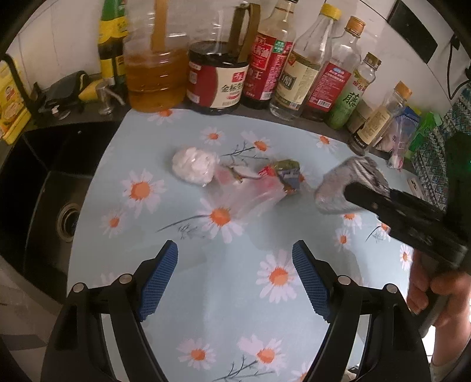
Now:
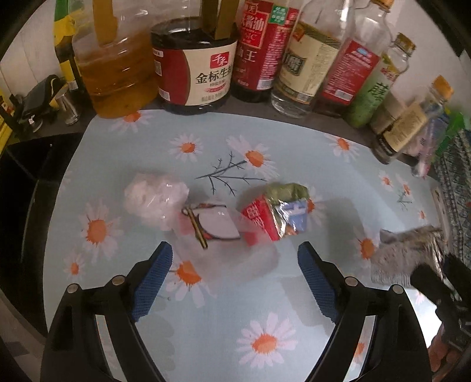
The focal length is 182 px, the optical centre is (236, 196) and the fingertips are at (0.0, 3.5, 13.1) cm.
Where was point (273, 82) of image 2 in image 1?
[272, 94]
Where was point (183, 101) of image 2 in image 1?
[209, 104]
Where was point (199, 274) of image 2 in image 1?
[227, 217]
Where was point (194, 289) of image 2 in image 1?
[223, 229]
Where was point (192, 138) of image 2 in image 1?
[216, 130]
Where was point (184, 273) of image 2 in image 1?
[215, 217]
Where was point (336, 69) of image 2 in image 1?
[317, 84]
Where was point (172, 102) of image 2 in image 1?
[200, 104]
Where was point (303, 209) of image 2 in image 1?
[296, 175]
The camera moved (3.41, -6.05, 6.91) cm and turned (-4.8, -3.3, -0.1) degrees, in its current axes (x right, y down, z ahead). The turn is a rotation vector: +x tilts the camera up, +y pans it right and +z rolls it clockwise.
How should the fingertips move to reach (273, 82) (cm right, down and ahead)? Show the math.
In image 1: (272, 94)
Lens distortion: too large to triangulate
Depth by eye ≈ 20.9 cm
Right of the camera ≈ 5.0 cm
Down from the camera ≈ -15.6 cm
Offset = (right, down, depth) - fingertips = (5.0, -15.6, 20.9) - (0.0, 3.5, 13.1) = (5.0, -19.1, 7.8) cm
Is that point where the fingertips would close? no
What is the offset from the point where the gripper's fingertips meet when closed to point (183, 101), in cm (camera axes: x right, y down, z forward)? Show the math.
In image 1: (209, 104)
Lens distortion: too large to triangulate
Depth by eye ≈ 18.9 cm
Right of the camera ≈ -6.3 cm
Down from the camera ≈ -11.3 cm
Offset = (right, down, depth) - fingertips = (-6.3, -11.3, 18.9) - (0.0, 3.5, 13.1) = (-6.3, -14.8, 5.8) cm
Is that point where the fingertips would close? no
